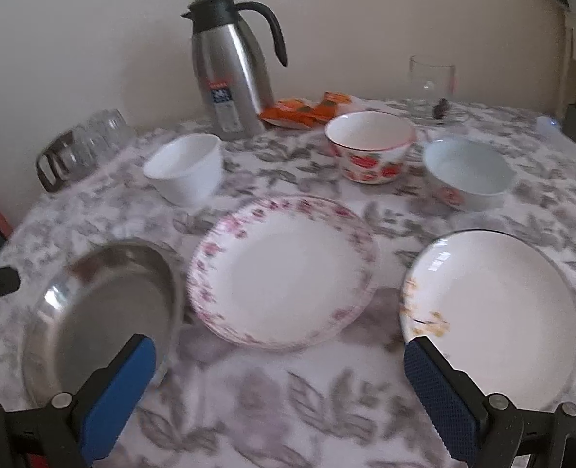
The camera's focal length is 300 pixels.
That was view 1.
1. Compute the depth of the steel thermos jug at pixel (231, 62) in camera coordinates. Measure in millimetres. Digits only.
431
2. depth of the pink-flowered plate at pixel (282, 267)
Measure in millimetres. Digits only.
295
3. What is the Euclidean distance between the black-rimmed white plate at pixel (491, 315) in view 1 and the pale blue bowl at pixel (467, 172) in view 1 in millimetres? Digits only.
188
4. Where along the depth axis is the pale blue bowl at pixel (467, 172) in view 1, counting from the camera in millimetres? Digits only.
320
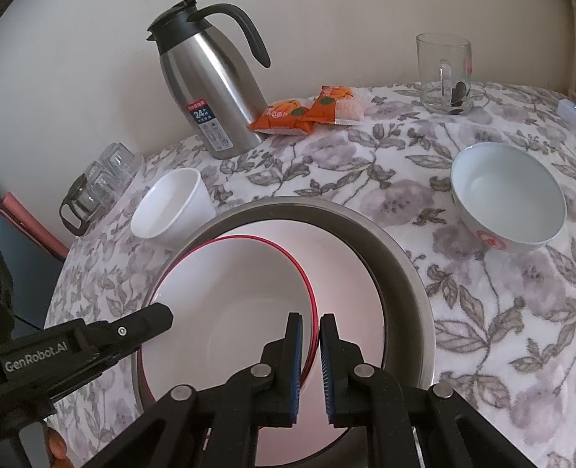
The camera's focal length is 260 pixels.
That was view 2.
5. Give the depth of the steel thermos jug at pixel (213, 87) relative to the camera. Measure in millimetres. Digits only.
317
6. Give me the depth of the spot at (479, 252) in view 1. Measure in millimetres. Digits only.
248
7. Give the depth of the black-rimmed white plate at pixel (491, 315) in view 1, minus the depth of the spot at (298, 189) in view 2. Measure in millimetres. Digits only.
-91
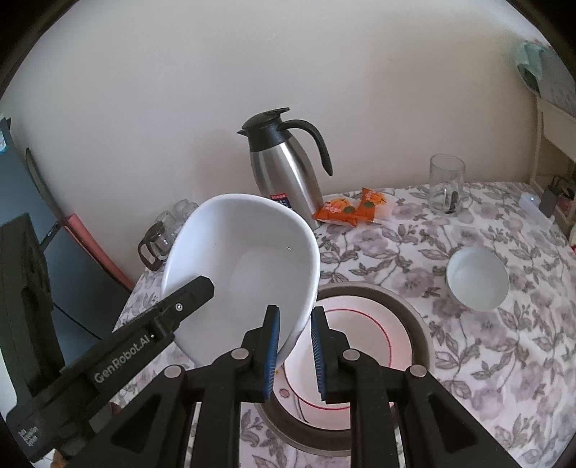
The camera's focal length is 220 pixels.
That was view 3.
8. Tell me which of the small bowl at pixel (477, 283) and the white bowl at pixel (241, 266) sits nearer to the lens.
white bowl
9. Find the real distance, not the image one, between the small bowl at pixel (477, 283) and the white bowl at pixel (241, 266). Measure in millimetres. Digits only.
359
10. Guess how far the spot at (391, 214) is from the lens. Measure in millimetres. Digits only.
436
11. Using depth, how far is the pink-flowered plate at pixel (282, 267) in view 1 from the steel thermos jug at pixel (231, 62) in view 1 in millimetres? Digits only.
356
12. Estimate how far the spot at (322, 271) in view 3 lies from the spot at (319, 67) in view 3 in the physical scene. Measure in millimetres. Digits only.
457
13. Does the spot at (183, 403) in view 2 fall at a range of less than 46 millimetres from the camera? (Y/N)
N
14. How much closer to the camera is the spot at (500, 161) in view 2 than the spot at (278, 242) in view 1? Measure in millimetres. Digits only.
142
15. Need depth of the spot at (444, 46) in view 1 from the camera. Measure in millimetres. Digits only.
480
